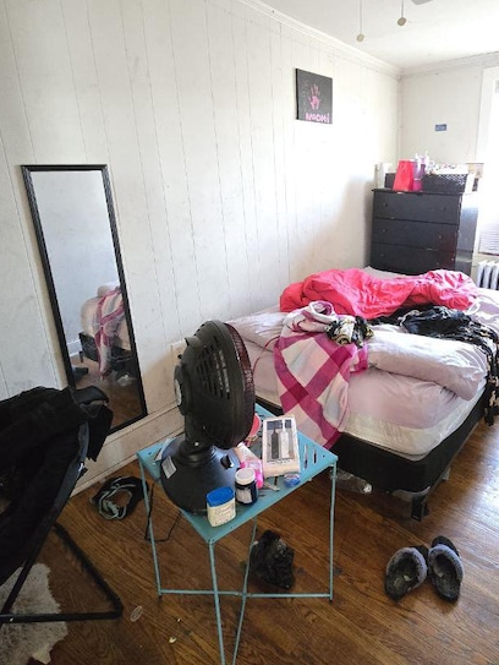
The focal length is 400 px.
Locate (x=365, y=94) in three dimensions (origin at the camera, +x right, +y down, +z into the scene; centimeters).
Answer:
(102, -208, 324)

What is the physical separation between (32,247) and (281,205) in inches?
64.3

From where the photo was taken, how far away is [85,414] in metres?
1.26

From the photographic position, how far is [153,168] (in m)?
2.06

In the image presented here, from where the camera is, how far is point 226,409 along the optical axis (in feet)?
3.51

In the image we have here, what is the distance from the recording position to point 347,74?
304 cm

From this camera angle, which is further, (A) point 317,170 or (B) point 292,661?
(A) point 317,170

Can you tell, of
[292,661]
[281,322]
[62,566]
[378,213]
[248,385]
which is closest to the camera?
[248,385]

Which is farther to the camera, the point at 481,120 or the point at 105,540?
the point at 481,120

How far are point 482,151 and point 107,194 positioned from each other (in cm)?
319

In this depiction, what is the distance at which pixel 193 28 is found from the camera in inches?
80.4

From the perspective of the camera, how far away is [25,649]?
1468mm

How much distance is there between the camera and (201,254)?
7.84ft

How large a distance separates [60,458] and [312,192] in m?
2.53

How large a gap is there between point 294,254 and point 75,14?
185 cm

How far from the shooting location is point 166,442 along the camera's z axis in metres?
1.44

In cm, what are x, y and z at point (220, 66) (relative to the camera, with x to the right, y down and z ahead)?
(-15, -152, 221)

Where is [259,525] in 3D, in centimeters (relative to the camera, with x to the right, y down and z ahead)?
(7, 84, 183)

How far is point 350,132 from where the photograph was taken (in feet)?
10.5

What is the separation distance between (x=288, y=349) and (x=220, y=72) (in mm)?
1619

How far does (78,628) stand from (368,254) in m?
3.37

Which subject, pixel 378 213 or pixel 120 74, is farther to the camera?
pixel 378 213

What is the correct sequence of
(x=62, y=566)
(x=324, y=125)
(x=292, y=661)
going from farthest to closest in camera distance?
1. (x=324, y=125)
2. (x=62, y=566)
3. (x=292, y=661)
